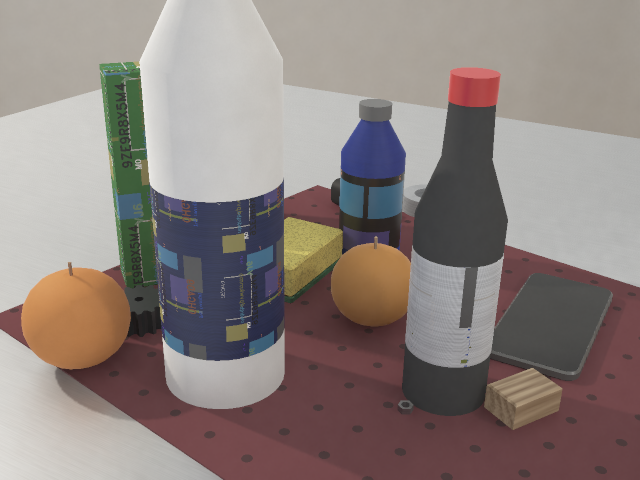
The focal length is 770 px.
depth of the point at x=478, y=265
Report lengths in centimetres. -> 48.3
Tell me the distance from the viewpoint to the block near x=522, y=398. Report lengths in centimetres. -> 51.5
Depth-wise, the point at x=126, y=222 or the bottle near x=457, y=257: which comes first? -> bottle near x=457, y=257
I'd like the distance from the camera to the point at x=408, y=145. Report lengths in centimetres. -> 108.7
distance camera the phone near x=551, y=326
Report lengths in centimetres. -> 62.5
